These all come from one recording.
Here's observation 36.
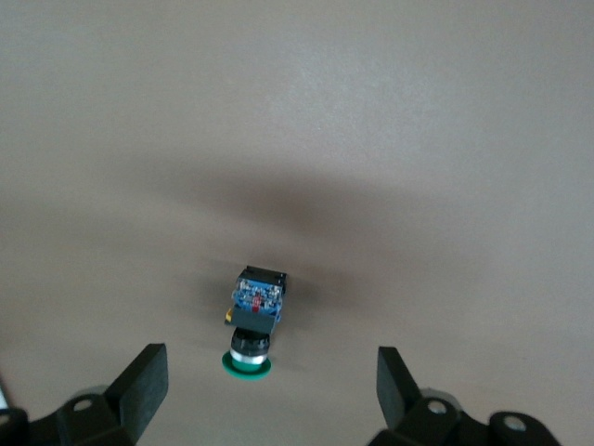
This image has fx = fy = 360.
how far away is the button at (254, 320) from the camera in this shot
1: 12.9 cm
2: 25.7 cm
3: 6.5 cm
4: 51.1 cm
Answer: 2
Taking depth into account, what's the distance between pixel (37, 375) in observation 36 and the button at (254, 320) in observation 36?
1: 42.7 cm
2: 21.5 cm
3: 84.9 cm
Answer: 2
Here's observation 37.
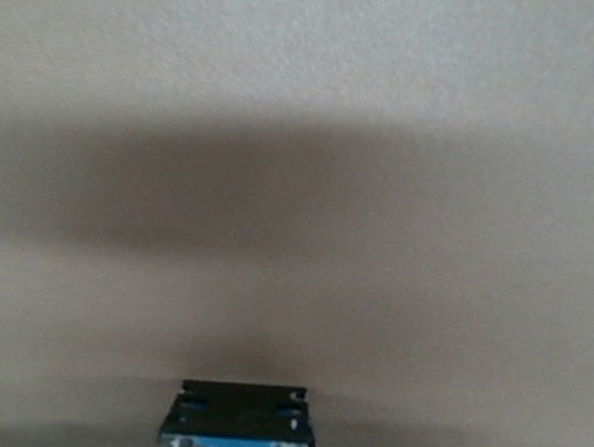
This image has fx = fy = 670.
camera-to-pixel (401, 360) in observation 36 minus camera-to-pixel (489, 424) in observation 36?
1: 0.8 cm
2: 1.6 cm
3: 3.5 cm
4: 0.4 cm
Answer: 3
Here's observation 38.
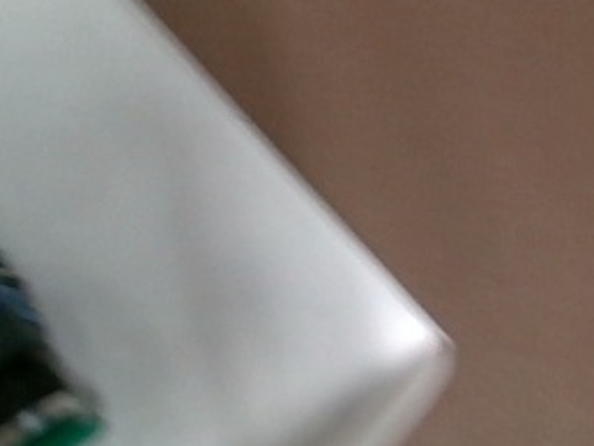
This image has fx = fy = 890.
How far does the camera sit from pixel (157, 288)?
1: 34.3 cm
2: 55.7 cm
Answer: 1
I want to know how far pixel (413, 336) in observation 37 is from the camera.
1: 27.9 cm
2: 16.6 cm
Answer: 2
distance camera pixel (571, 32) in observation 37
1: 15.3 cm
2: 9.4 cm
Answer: 1
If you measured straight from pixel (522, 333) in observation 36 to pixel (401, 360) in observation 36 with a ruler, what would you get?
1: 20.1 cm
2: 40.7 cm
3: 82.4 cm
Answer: 1
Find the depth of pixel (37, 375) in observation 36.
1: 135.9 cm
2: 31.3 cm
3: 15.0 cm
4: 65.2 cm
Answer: 2
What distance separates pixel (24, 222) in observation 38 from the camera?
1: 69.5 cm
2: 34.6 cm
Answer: 2
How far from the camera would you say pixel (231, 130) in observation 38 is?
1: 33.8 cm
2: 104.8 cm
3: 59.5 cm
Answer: 1
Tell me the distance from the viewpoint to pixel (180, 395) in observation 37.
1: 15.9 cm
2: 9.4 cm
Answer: 1
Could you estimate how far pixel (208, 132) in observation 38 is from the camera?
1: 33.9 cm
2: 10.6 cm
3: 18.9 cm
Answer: 1
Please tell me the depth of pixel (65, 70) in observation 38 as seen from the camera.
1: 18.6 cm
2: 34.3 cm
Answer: 2
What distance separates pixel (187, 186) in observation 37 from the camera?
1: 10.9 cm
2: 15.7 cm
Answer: 2
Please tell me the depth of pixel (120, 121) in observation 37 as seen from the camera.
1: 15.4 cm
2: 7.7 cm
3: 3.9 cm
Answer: 1
